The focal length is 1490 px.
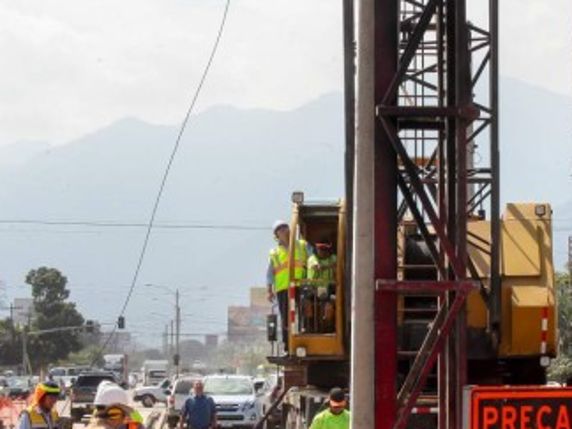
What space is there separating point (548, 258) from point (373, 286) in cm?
586

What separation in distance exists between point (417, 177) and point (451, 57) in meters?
1.25

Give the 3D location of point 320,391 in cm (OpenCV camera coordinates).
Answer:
(42, 218, 1839)

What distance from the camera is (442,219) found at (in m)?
12.4

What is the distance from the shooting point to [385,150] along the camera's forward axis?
12030 mm

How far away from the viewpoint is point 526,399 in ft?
23.0

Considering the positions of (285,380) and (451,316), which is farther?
(285,380)

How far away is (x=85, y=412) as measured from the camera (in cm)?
4222

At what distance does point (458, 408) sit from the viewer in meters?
12.6

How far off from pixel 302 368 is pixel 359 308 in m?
8.17

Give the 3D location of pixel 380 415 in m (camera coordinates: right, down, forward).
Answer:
(0.76, 1.63, 12.03)

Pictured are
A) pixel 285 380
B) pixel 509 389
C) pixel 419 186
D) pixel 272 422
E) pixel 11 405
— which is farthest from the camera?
pixel 11 405

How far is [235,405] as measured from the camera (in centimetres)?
3822

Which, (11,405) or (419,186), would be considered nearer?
(419,186)

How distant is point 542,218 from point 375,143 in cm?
622

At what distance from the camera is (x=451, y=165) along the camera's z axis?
1238 centimetres

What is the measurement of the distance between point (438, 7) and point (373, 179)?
1625 millimetres

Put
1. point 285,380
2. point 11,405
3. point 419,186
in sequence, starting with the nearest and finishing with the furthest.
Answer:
point 419,186 → point 285,380 → point 11,405

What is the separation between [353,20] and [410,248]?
4101 millimetres

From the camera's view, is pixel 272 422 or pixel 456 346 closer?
pixel 456 346

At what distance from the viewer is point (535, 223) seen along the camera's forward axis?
17.6 metres

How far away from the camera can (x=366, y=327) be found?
11.9 m

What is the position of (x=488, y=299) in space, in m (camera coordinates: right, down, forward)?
(2.27, 0.95, 16.64)
